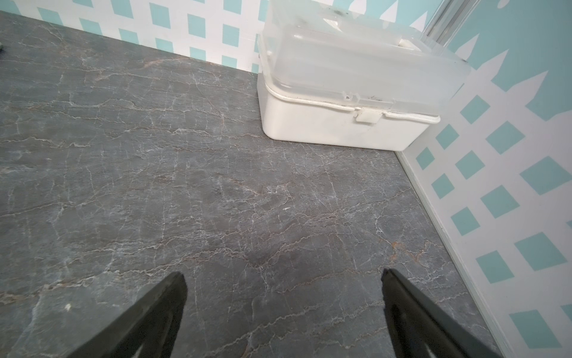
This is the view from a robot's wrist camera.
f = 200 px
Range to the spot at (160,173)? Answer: 21 centimetres
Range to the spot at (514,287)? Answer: 22 centimetres
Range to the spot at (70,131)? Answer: 21 centimetres
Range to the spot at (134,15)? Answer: 35 centimetres
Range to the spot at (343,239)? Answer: 21 centimetres
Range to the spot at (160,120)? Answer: 25 centimetres
